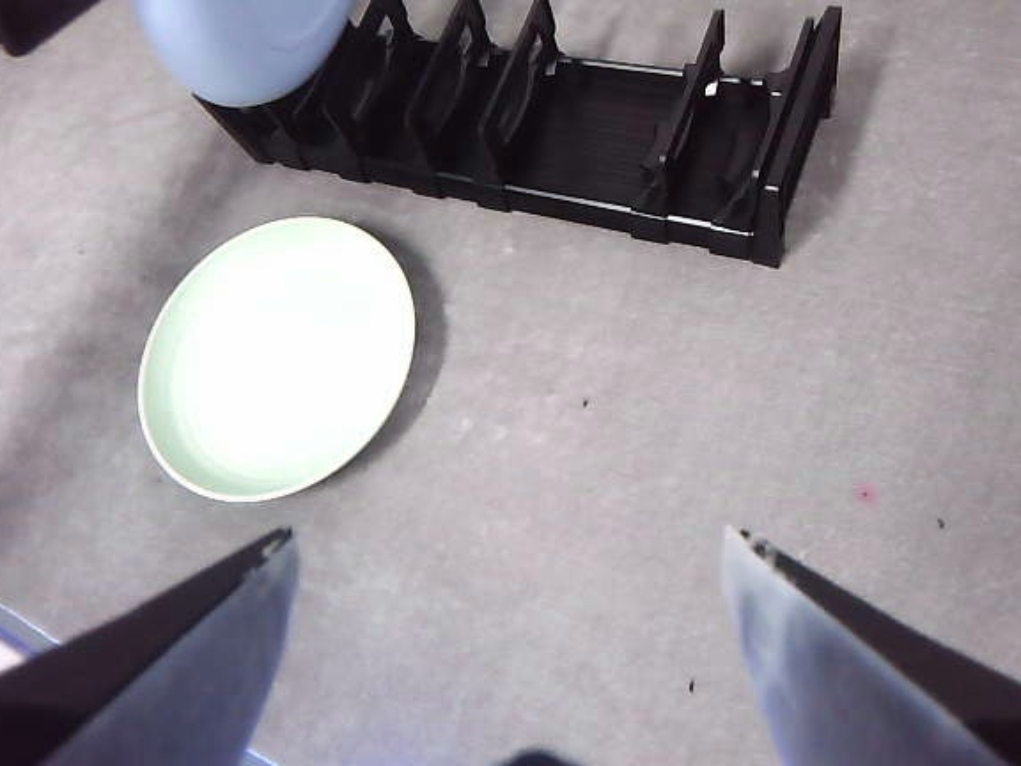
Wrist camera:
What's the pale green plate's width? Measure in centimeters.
approx. 20.1 cm
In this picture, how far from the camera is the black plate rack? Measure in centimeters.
approx. 50.4 cm
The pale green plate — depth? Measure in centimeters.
approx. 55.3 cm
